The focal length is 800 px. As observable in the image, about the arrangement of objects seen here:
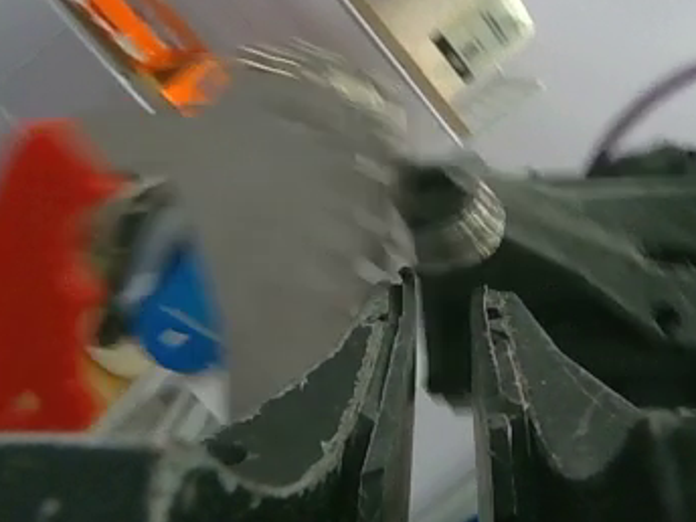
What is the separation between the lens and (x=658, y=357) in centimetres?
19.8

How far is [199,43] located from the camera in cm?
74.2

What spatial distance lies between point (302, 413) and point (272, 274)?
8.2 centimetres

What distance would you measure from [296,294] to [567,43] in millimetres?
703

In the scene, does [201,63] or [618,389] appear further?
[201,63]

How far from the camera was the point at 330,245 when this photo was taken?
16.1 centimetres

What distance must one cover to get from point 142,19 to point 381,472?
0.59m

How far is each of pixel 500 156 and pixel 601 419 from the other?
2.470ft

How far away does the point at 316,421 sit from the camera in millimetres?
84

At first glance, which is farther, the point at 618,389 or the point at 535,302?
the point at 618,389

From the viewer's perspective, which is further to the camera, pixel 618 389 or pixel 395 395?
pixel 618 389

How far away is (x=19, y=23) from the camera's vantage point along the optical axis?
786mm

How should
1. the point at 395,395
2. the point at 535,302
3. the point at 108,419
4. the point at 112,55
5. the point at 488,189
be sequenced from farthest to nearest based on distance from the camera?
1. the point at 108,419
2. the point at 112,55
3. the point at 535,302
4. the point at 488,189
5. the point at 395,395

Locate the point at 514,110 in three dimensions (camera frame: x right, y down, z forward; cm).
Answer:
(17.2, -15.6, 80.0)

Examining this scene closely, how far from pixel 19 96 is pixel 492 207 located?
2.446ft

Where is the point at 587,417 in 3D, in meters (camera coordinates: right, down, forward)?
(0.025, 0.016, 0.081)

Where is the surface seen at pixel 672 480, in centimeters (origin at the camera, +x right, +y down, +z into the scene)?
(1.4, 0.9, 3.3)

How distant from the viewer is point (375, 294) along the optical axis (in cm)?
13.4

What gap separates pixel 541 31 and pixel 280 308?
0.70 m

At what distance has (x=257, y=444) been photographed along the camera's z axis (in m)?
0.08

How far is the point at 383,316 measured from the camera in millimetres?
121

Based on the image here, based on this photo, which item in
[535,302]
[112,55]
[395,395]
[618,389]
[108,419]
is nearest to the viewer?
[395,395]

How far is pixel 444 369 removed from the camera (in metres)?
0.21
